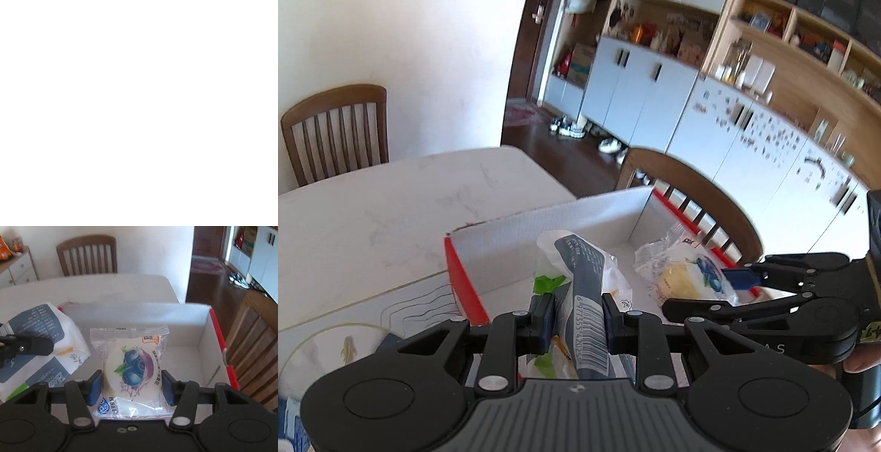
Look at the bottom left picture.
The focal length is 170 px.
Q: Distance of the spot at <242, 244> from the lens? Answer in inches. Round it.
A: approx. 74in
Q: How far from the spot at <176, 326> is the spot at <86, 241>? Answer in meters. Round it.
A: approx. 1.04m
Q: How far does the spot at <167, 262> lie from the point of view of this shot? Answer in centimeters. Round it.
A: approx. 117cm
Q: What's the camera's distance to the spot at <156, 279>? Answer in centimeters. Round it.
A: approx. 55cm
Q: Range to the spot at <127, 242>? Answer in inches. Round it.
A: approx. 42in
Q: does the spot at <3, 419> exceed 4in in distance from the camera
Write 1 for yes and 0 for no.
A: 0
